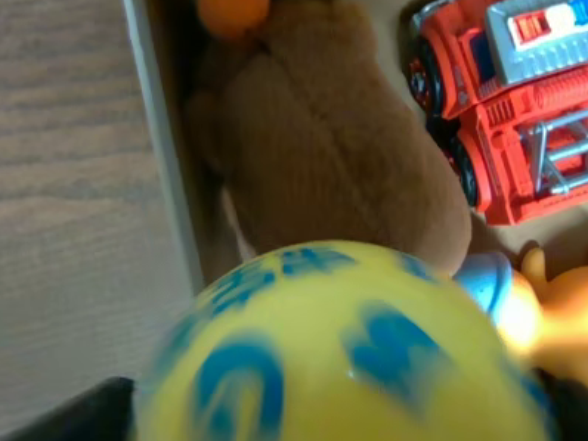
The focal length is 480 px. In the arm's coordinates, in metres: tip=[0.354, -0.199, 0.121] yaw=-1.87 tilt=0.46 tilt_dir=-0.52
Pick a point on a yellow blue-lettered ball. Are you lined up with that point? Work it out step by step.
Yellow blue-lettered ball: at (339, 388)
Going straight down, the gripper lands at: (329, 404)
Offset right in the image ≈ -0.001 m
Offset up in the image ≈ 0.011 m
Image right, in the arm's axes = (cos(yaw), sin(yaw)) = (cos(-1.87), sin(-1.87)) = (-0.295, -0.956)
Image up, in the arm's axes = (-sin(yaw), cos(yaw)) = (0.956, -0.295)
Move = offset right × image right + offset up × image up = -0.001 × (-0.295, -0.956) + 0.011 × (0.956, -0.295) = (0.011, -0.002) m
New position = tip + move = (0.354, -0.199) + (0.011, -0.002) = (0.365, -0.201) m
Distance to move = √(0.011² + (-0.002)²) = 0.011 m
Lined up (within 0.02 m)? 0.011 < 0.02, so yes
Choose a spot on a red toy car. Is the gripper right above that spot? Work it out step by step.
Red toy car: at (513, 40)
Going straight down, the gripper lands at: (329, 404)
Offset right in the image ≈ 0.066 m
Offset up in the image ≈ 0.099 m
Image right, in the arm's axes = (cos(yaw), sin(yaw)) = (cos(-1.87), sin(-1.87)) = (-0.295, -0.956)
Image up, in the arm's axes = (-sin(yaw), cos(yaw)) = (0.956, -0.295)
Move = offset right × image right + offset up × image up = 0.066 × (-0.295, -0.956) + 0.099 × (0.956, -0.295) = (0.075, -0.092) m
New position = tip + move = (0.354, -0.199) + (0.075, -0.092) = (0.429, -0.291) m
Distance to move = √(0.075² + (-0.092)²) = 0.119 m
Lined up (within 0.02 m)? 0.119 ≥ 0.02, so no
